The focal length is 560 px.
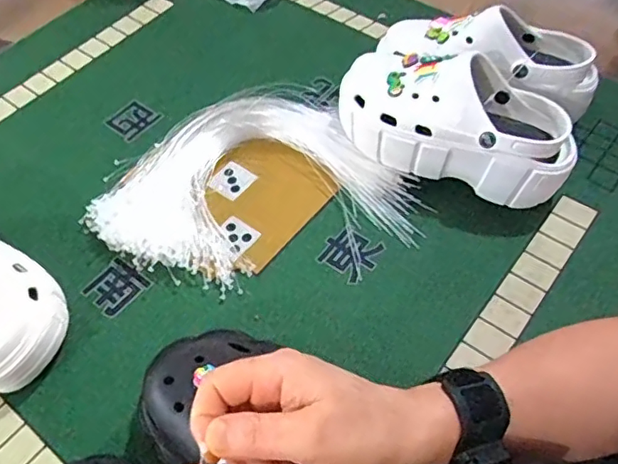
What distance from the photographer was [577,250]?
0.563m

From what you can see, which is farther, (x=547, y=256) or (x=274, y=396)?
(x=547, y=256)

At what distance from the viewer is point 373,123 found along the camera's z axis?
57.9 centimetres

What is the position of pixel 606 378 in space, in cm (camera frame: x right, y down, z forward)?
(19.4, 9.6, 35.3)

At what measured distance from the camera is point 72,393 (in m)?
0.522

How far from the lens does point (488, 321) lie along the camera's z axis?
0.524m

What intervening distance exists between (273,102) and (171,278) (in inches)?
9.34

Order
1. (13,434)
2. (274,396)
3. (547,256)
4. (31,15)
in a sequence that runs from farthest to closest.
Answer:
(31,15) → (547,256) → (13,434) → (274,396)

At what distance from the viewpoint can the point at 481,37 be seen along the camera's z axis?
23.74 inches

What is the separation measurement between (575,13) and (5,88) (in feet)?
2.633

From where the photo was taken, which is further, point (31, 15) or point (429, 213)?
point (31, 15)

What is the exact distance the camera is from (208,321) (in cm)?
54.9

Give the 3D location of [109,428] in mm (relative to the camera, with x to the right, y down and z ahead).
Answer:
(-177, 174, 501)

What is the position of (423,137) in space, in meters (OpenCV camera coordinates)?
(0.116, -0.096, 0.559)

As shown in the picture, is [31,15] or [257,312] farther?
[31,15]

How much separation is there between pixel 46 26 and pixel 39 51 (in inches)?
2.14

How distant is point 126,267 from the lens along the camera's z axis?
0.588 m

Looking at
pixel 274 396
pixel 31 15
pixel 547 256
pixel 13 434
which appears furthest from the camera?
pixel 31 15

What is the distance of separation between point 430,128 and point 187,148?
267mm

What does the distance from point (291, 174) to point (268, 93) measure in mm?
101

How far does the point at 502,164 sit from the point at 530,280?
11.8 cm

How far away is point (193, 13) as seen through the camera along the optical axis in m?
0.829

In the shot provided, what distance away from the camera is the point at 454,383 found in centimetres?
31.8
